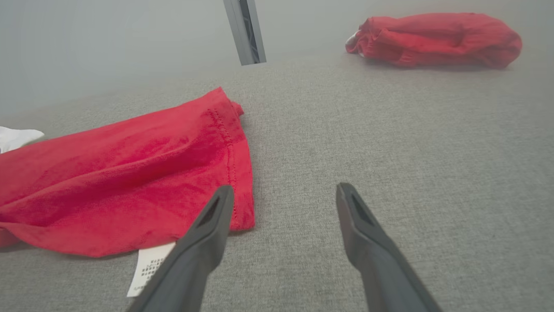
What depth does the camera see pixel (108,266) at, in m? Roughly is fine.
Approx. 0.16 m
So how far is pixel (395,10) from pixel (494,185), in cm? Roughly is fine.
Approx. 60 cm
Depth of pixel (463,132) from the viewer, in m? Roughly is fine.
Approx. 0.19 m
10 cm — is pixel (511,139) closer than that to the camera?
No
